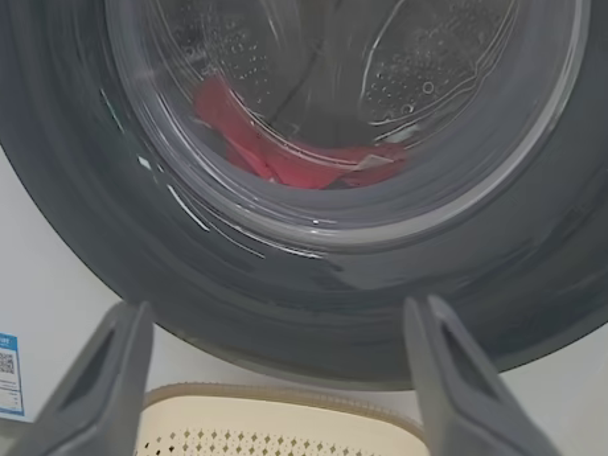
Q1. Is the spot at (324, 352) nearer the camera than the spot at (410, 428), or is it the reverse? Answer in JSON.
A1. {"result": "spot at (324, 352)"}

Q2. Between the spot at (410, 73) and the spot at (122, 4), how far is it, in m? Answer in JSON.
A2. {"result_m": 0.181}

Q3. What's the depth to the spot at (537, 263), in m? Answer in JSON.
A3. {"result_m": 0.397}

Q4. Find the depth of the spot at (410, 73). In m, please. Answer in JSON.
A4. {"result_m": 0.409}

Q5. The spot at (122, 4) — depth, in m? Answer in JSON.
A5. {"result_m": 0.362}

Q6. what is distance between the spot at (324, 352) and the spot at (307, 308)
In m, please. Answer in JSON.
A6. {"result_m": 0.028}

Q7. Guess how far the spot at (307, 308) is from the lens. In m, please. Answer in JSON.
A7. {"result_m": 0.402}

